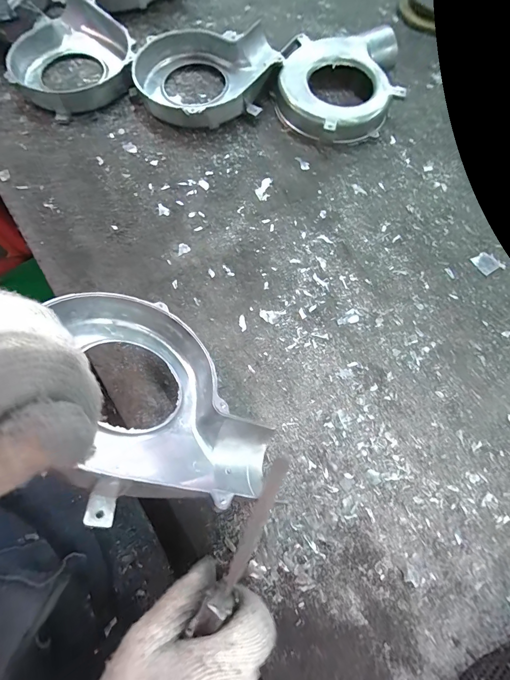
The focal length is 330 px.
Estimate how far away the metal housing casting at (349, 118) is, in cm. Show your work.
Edge pixels: (276, 90), (406, 89)
Actual size ≈ 16.6 cm
Apparent size = √((406 - 276)² + (90 - 89)²) = 130 px
Depth = focal length × actual size / apparent size = 330 × 16.6 / 130 = 42.1 cm
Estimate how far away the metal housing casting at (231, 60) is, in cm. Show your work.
Edge pixels: (132, 61), (283, 60)
Actual size ≈ 19.3 cm
Apparent size = √((283 - 132)² + (61 - 60)²) = 151 px
Depth = focal length × actual size / apparent size = 330 × 19.3 / 151 = 42.2 cm
